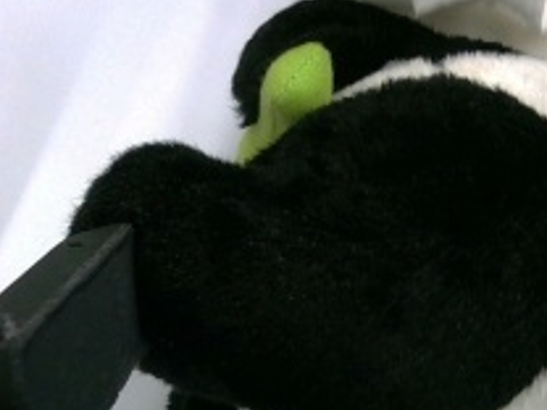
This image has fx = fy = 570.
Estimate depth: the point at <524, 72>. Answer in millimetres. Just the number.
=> 117
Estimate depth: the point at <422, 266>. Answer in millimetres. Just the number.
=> 102
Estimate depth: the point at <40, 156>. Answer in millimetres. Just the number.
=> 289
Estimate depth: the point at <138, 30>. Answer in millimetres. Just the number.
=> 338
